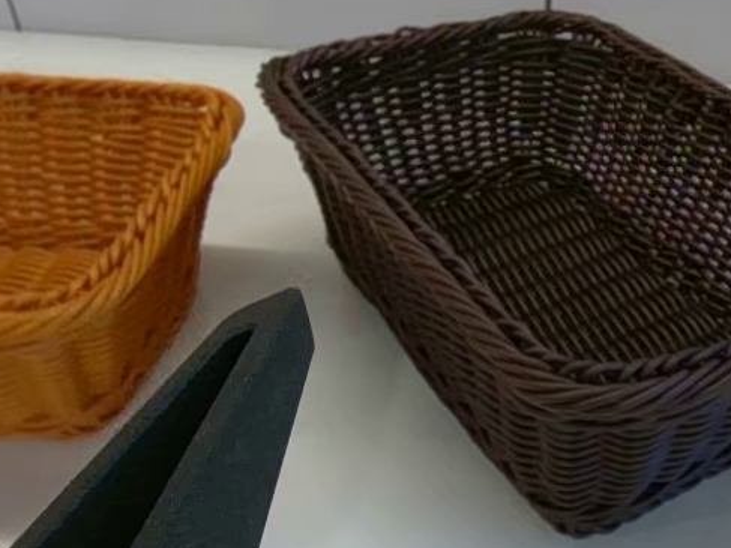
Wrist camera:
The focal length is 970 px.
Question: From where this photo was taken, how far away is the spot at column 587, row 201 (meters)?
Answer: ~0.523 m

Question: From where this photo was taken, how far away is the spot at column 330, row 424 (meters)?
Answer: ~0.413 m

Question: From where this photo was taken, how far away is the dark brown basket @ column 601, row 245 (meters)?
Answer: ~0.487 m

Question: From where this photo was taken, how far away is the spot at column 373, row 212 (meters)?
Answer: ~0.376 m

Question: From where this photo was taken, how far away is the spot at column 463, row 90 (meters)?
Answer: ~0.526 m

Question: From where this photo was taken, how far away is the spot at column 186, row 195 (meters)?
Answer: ~0.430 m

